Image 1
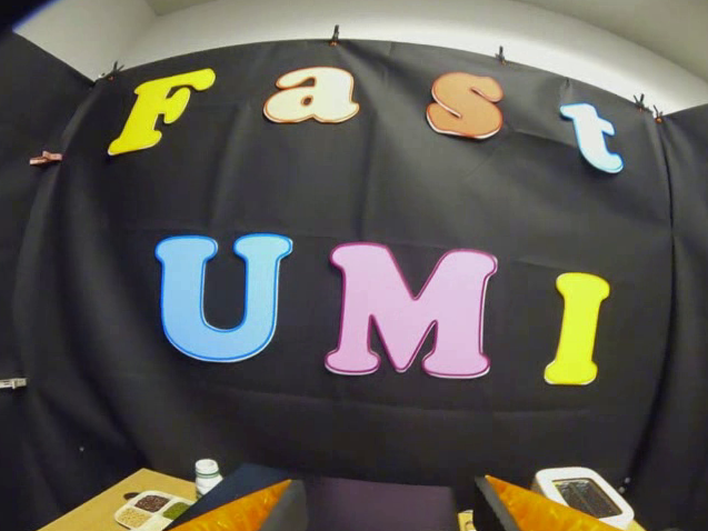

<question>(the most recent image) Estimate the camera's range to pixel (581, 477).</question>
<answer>44.0 cm from the camera.</answer>
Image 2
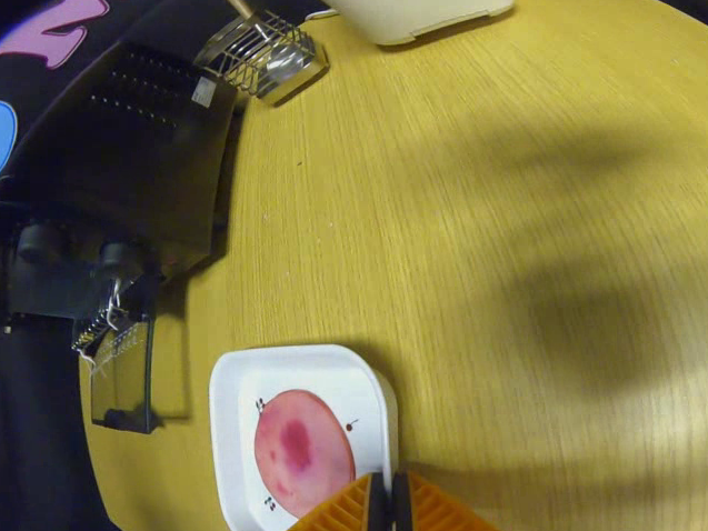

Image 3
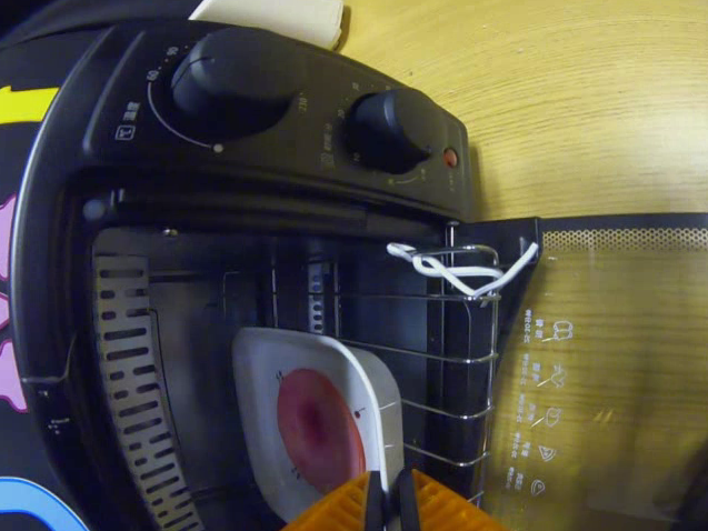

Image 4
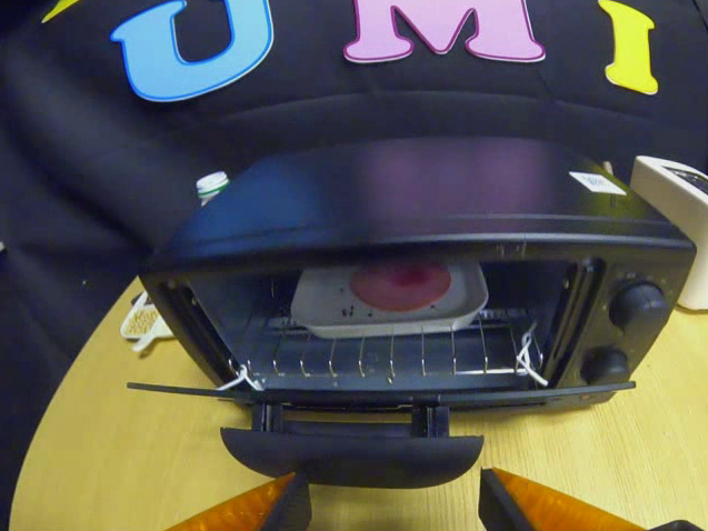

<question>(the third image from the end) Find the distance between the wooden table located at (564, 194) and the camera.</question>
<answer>I'd estimate 13.2 cm.</answer>
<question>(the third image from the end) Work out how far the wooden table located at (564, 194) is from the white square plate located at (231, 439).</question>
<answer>I get 24.2 cm.</answer>
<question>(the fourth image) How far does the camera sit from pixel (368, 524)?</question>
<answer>Somewhere near 19.8 cm.</answer>
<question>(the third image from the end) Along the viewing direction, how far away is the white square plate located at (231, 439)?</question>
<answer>The white square plate located at (231, 439) sits about 20.0 cm away.</answer>
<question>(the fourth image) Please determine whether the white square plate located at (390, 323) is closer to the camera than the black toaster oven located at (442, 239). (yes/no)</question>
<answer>no</answer>
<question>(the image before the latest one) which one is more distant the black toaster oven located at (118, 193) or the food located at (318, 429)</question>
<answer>The food is farther.</answer>
